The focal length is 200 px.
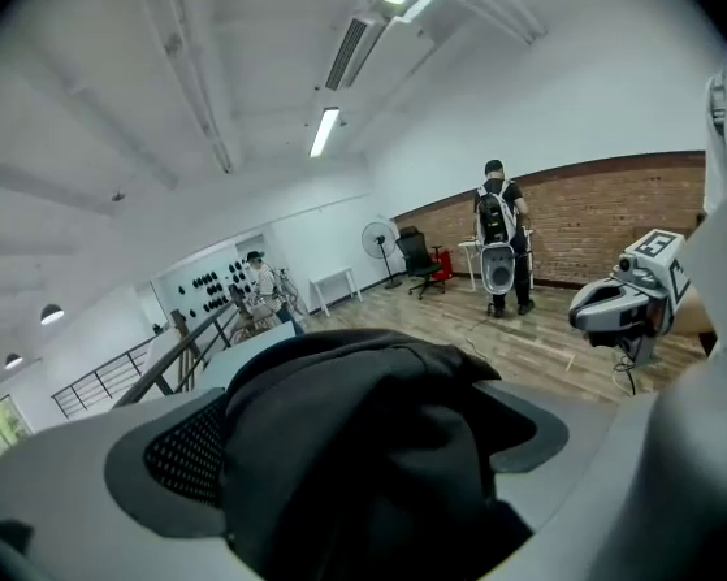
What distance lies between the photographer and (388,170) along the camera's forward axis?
3.651 m

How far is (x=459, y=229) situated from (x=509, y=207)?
1.645m

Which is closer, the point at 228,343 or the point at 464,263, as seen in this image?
the point at 228,343

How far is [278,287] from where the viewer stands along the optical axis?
2460 mm

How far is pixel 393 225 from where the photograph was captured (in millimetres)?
4382

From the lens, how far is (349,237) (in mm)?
4169

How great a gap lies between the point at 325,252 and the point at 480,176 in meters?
3.057

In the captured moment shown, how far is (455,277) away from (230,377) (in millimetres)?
3582

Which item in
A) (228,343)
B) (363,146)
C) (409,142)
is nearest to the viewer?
(228,343)

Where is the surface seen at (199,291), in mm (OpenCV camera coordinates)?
(-4396, 23, 4322)

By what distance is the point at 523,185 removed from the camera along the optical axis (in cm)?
183.4

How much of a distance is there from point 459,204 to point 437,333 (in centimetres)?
209.7

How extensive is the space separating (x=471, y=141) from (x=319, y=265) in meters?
3.380

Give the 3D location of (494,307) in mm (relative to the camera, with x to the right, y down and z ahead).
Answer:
(1507, 189, 2034)

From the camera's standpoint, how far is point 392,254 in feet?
14.287

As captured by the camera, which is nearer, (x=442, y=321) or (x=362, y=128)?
(x=442, y=321)

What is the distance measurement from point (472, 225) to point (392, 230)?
186.0 centimetres

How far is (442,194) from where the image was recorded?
2903 millimetres

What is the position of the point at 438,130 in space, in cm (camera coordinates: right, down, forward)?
(113.7, -236.2, 235.8)

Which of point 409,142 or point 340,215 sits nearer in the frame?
point 409,142

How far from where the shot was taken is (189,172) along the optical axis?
251.4cm

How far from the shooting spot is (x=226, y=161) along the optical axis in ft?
8.553

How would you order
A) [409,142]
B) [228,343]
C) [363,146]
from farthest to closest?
[363,146]
[409,142]
[228,343]
